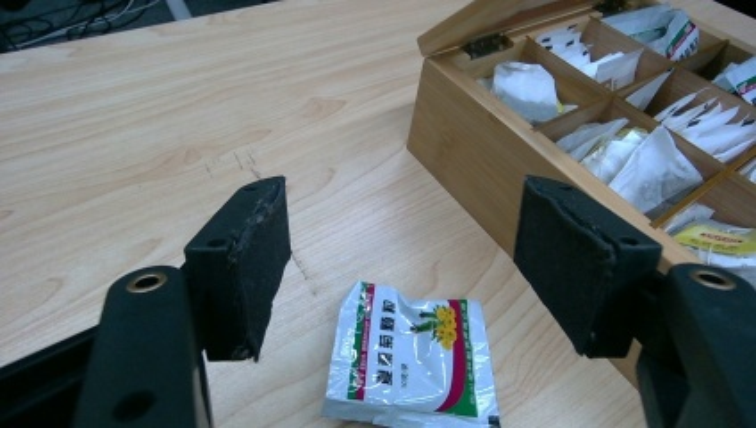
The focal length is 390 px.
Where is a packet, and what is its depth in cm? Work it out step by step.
Pixel: (410, 375)
Edges: (334, 347), (491, 372)
Size in the image = sqrt((491 - 334)**2 + (372 - 347)**2) = 159 px
Real size ~ 7.7 cm
Depth = focal length * real size / size in the image = 390 * 7.7 / 159 = 18.9 cm
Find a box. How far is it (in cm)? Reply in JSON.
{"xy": [476, 145], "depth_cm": 22.2}
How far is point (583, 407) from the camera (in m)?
0.189
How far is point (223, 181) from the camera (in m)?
0.255
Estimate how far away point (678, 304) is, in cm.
6.3
